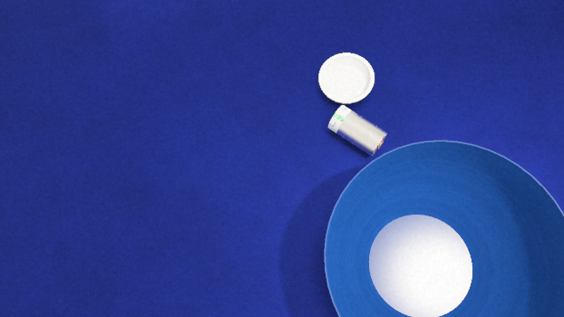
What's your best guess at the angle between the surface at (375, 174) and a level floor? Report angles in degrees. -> Approximately 75 degrees.
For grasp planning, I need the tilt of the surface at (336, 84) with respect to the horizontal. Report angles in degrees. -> Approximately 0 degrees.
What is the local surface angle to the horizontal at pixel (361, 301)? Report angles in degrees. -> Approximately 50 degrees.
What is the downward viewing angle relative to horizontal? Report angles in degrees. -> Approximately 72 degrees.
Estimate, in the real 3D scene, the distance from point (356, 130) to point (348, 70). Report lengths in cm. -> Approximately 7.7 centimeters.
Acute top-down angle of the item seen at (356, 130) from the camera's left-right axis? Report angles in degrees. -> Approximately 37 degrees.
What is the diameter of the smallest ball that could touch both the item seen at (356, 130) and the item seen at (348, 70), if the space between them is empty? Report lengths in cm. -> Approximately 0.4 centimeters.
